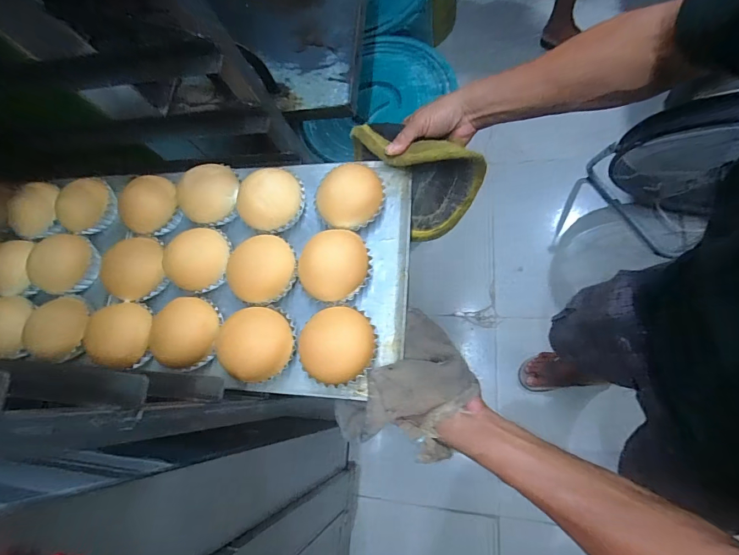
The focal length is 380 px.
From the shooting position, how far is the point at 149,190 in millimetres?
563

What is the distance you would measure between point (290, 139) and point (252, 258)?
0.599 ft

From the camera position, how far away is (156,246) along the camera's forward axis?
56.5 centimetres

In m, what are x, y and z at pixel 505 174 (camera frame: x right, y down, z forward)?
(0.487, -0.369, 1.361)

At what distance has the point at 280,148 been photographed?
564 millimetres

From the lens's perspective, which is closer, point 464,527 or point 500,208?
point 464,527

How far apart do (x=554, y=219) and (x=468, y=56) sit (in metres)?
0.795

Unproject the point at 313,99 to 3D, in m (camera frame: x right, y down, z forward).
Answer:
(-0.099, -0.316, 0.681)

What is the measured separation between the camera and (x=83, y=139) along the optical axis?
0.583 meters

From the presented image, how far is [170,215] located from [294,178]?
198mm

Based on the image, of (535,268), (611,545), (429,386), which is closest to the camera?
(611,545)

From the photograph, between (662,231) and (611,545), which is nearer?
(611,545)

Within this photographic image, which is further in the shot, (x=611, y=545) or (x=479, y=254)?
(x=479, y=254)

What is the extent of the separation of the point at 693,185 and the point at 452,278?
0.704m

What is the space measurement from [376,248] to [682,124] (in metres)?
0.758

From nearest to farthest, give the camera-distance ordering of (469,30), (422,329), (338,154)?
(422,329) → (338,154) → (469,30)

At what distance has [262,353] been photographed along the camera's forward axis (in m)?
0.461

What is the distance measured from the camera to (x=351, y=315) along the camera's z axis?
1.513 feet

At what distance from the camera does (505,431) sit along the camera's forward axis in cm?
39.7

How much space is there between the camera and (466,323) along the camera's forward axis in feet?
4.172

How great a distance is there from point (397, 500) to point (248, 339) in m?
0.977

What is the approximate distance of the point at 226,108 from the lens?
0.469 meters

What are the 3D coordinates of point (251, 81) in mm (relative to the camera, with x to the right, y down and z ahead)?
(-140, -231, 452)
